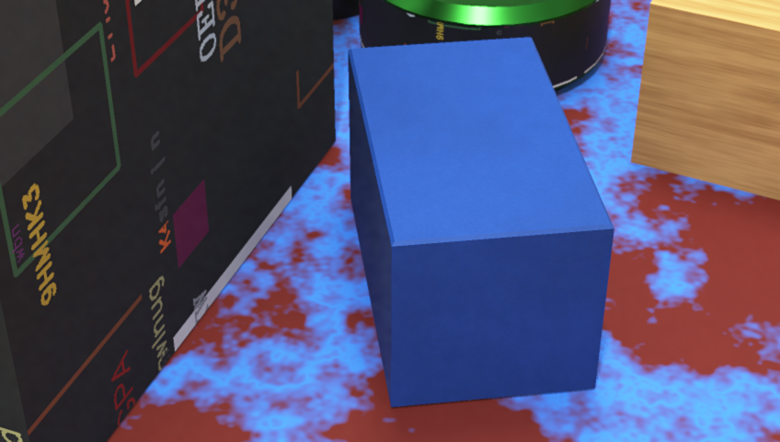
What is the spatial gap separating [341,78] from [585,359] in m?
0.164

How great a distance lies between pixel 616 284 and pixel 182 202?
12.2cm

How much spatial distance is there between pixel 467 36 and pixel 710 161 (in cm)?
8.4

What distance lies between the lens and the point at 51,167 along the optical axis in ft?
0.955

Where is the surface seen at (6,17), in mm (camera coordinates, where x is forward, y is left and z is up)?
(265, 71, 38)

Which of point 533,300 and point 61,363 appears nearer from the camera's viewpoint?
point 61,363

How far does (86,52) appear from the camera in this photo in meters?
0.294

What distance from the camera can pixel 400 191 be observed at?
33.8cm

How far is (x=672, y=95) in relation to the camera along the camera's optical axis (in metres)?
0.420

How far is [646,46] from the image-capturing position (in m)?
0.415

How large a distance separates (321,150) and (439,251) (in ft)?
0.393

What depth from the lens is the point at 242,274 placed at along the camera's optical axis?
0.395m

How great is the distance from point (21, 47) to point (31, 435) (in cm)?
8.7

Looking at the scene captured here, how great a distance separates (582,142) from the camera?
44.8 cm

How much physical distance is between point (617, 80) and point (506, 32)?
0.052 meters

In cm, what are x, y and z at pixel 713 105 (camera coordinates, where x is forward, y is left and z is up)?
(41.6, -9.4, 3.4)

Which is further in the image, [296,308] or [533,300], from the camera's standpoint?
[296,308]

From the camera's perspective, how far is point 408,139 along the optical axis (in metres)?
0.356

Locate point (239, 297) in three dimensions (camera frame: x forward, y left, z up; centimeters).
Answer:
(38.7, 4.1, -2.1)

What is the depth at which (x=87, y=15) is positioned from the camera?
291mm

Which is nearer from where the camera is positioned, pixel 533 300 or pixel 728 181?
pixel 533 300

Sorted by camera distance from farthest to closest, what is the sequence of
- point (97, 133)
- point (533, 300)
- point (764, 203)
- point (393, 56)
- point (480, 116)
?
point (764, 203)
point (393, 56)
point (480, 116)
point (533, 300)
point (97, 133)

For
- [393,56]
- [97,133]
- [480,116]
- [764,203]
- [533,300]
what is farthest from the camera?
[764,203]
